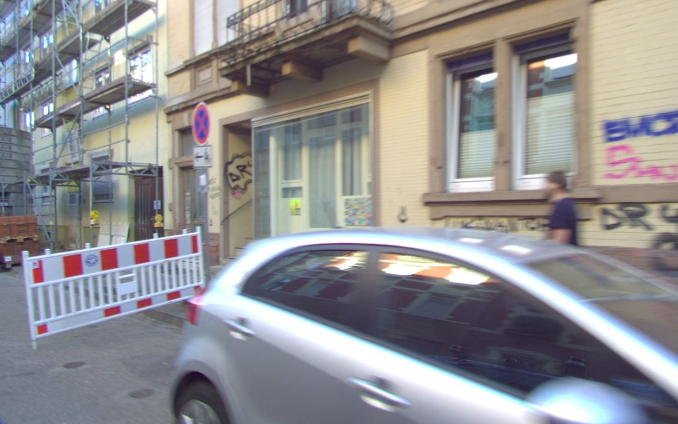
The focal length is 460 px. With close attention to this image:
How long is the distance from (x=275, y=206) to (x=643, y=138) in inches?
263

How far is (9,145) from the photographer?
57.0 ft

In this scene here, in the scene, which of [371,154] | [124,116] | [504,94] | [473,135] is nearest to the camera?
[504,94]

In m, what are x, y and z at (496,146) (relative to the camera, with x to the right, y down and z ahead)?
(2.19, -0.88, 6.26)

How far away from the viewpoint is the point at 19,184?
671 inches

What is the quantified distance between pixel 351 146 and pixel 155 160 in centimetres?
646

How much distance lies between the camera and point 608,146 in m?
4.93

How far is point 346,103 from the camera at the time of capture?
7.73m

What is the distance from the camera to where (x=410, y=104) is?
22.2ft

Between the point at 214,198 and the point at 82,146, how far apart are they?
8.54 m

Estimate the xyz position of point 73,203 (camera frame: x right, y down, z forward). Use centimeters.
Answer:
(-1008, -32, 1842)

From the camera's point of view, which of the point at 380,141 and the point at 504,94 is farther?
the point at 380,141

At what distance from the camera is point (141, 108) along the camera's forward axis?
43.9 ft

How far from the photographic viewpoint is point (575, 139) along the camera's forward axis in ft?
18.2

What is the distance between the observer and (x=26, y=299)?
28.7 feet

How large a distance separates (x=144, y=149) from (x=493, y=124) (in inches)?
395

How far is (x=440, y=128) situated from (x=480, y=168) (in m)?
0.80

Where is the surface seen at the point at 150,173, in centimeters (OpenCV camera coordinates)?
(-567, -115, 1444)

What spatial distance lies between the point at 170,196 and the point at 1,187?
350 inches

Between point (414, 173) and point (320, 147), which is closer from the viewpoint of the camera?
point (414, 173)

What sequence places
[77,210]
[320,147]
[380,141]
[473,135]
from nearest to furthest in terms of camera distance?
1. [473,135]
2. [380,141]
3. [320,147]
4. [77,210]

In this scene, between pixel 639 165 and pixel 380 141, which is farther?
pixel 380 141

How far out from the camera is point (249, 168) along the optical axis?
35.7 ft
